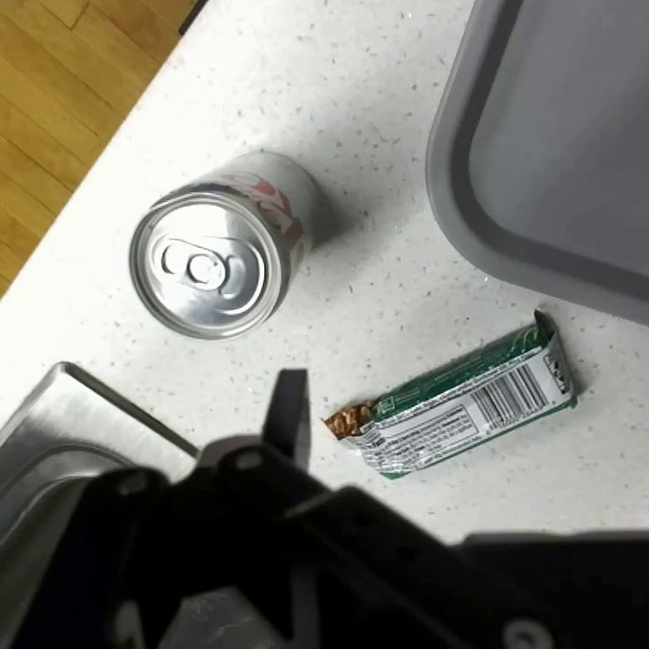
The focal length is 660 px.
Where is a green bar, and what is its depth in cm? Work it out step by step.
Pixel: (466, 406)
Edge pixels: (362, 456), (564, 352)
Apparent span = √((564 − 362)² + (456 − 352)²) = 227 px
Physical span ≈ 12.0 cm
Distance from the camera = focal length × physical span ÷ apparent span = 660 × 12.0 ÷ 227 = 34.9 cm
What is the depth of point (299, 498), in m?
0.100
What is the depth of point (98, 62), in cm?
116.7
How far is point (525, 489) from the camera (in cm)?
37.0
